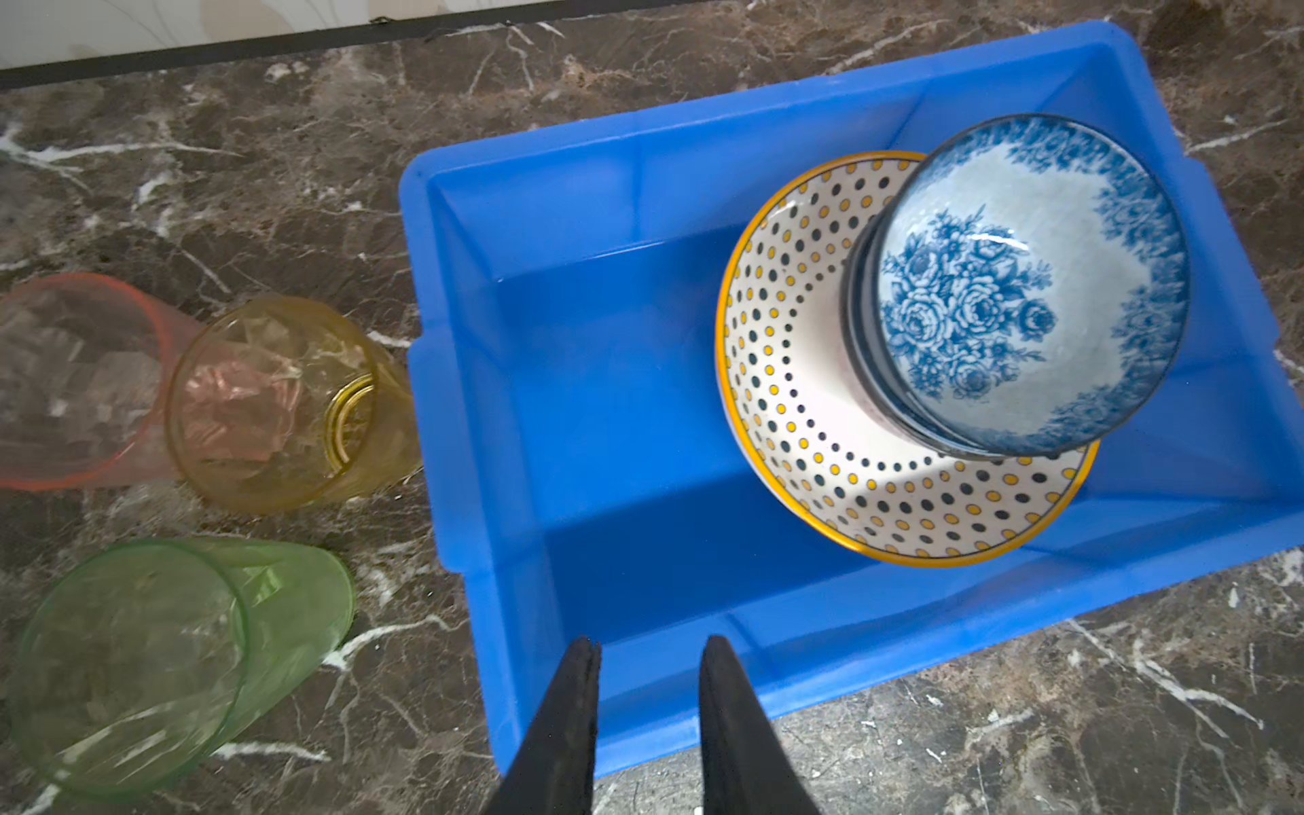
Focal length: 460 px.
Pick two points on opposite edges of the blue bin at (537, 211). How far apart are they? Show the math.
Actual size ~ 23.9 cm
Edges: (764, 88), (922, 668)
Size in pixels = sqrt((922 - 764)**2 + (668 - 88)**2) = 601 px
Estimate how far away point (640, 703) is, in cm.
18.2
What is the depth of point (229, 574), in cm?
17.9
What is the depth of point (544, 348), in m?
0.280
